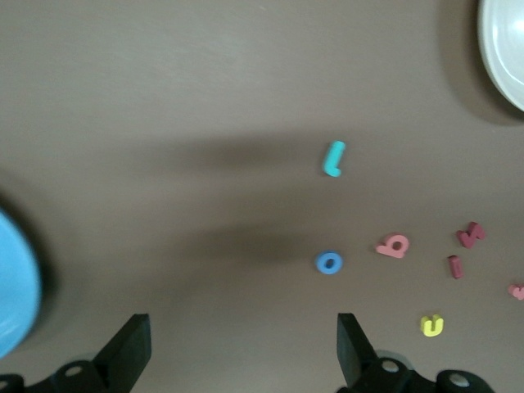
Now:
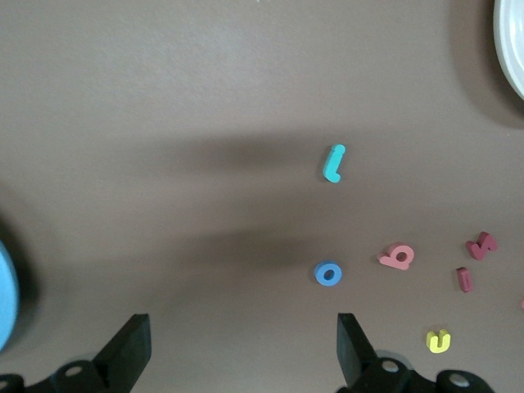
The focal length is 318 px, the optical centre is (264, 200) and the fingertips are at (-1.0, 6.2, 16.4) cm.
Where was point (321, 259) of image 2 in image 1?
[321, 249]
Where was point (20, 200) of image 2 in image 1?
[40, 195]
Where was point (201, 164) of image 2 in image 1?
[208, 161]
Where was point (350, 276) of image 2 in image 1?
[349, 264]
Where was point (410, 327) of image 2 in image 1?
[405, 312]
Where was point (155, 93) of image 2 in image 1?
[168, 95]
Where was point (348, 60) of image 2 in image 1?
[346, 63]
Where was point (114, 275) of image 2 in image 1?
[125, 268]
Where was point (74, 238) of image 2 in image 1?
[89, 232]
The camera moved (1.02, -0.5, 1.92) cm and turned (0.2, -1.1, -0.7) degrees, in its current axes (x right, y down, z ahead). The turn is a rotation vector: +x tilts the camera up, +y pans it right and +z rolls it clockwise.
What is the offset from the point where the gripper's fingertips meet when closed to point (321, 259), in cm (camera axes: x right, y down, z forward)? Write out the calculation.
Same point in image 1: (321, 249)
Lens distortion: small
With the camera's turn undone = (321, 249) rotated by (-0.2, 1.1, 0.7) degrees = (327, 251)
Disparity in y = 251 − 259 = -8 px, too small to triangulate
Depth ≈ 30.9 cm
Right of the camera = (x − centre x) × depth ÷ focal length = (321 − 264) × 30.9 ÷ 318 = 5.5 cm
Down from the camera = (y − centre y) × depth ÷ focal length = (259 − 200) × 30.9 ÷ 318 = 5.7 cm
From the fingertips = (right, down, depth) − fingertips = (5.5, 5.7, 30.9) − (-1.0, 6.2, 16.4) = (6.5, -0.5, 14.5) cm
Between the fingers? no
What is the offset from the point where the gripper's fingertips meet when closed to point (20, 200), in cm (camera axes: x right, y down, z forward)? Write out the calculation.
Same point in image 1: (40, 195)
Lens distortion: small
With the camera's turn undone = (40, 195) rotated by (-0.2, 1.1, 0.7) degrees = (49, 194)
Disparity in x = 49 − 20 = 29 px
Pixels from centre = 49 − 264 = -215 px
Depth = (focal length × move right − pixels from centre × move ahead) ÷ disparity = (318 × 1.02 − (-215) × 1.92) ÷ 29 = (324.36 − (-412.8)) ÷ 29 = 737.16 ÷ 29 = 25.4 cm
Right of the camera ≈ -19.7 cm
Down from the camera ≈ 0.0 cm
From the fingertips = (right, down, depth) − fingertips = (-19.7, 0.0, 25.4) − (-1.0, 6.2, 16.4) = (-18.7, -6.2, 9.0) cm
Between the fingers? no
